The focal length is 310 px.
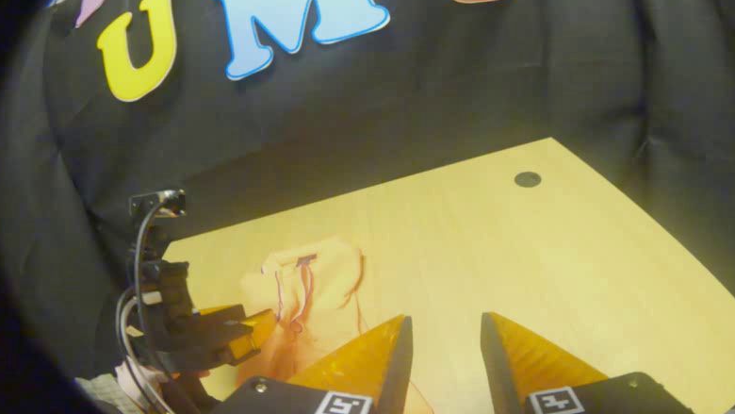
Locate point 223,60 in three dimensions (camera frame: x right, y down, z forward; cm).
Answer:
(-33.8, -34.0, 53.5)

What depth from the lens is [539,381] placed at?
7.3 cm

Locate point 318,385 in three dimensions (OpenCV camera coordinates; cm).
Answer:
(-2.2, 7.0, 8.8)

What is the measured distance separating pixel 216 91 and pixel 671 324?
35.52 inches

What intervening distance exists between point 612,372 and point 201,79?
0.894 meters

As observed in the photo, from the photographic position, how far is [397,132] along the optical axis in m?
0.631

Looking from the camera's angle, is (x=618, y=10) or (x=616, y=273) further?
(x=618, y=10)

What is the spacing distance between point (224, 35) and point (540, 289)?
0.779m

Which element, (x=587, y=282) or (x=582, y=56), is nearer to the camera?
(x=587, y=282)

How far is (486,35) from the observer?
490 millimetres

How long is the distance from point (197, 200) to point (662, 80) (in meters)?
1.184

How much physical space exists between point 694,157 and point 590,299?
45.6 centimetres

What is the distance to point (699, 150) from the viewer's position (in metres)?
0.305

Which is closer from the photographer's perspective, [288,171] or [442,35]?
[442,35]

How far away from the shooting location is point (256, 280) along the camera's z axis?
519mm

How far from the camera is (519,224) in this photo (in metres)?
0.436

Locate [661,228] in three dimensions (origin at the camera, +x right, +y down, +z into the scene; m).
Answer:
(0.422, 0.048, 0.284)

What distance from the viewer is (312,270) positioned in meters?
0.500

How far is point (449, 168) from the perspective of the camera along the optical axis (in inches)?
26.32

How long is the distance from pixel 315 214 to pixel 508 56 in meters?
0.582

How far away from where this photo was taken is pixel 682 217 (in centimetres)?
39.4
